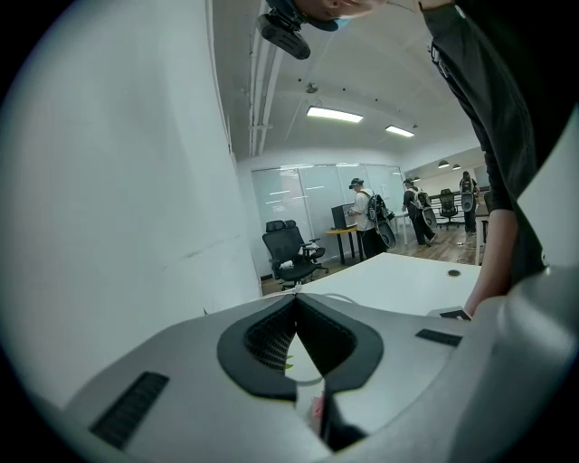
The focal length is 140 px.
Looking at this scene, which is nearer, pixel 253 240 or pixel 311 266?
pixel 311 266

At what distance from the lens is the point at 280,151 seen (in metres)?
2.941

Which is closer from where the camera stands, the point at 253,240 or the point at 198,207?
the point at 198,207

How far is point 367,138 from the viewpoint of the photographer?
3.436 metres

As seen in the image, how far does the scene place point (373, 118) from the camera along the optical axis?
8.903 ft

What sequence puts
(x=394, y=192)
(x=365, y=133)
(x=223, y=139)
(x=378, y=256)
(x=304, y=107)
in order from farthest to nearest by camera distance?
(x=394, y=192), (x=365, y=133), (x=304, y=107), (x=223, y=139), (x=378, y=256)

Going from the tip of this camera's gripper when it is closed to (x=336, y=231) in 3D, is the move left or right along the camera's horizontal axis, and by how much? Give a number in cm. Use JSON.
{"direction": "right", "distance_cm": 93.4}

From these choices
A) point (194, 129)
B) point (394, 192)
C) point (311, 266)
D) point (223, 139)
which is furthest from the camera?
point (394, 192)

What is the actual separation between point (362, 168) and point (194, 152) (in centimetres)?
434.1

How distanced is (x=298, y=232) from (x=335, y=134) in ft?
9.730

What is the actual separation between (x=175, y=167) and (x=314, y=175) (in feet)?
10.868

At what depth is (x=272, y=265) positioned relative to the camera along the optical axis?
181.0 cm

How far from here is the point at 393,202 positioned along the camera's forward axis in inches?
157.45

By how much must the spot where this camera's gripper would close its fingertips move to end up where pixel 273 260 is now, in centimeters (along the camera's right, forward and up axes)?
(-24.8, 167.8, -37.0)

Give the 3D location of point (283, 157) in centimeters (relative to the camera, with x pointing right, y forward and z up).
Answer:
(-18.6, 297.1, 167.9)

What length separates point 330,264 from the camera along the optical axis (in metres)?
2.930

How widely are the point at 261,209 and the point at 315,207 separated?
4.165 ft

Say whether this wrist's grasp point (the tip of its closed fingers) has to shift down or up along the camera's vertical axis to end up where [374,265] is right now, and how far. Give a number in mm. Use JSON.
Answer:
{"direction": "down", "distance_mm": 153}

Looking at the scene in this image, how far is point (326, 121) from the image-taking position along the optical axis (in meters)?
2.774

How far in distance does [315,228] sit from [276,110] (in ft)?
8.909

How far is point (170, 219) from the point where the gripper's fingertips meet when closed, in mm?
259

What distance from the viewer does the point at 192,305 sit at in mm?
202

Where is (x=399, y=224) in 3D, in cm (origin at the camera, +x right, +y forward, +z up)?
(350.9, 376.5, 15.2)

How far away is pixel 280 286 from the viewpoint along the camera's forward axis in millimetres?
2427

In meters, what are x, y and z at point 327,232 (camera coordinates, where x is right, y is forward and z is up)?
(0.781, 2.940, -0.077)

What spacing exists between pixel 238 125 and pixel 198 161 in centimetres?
293.0
